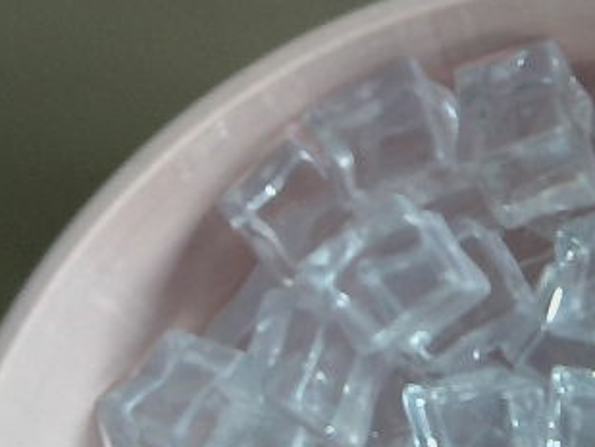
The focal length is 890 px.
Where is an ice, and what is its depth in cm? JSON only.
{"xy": [526, 110], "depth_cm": 15.6}
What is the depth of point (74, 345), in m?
0.144
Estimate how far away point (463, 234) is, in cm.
16.4
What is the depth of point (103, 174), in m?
0.215
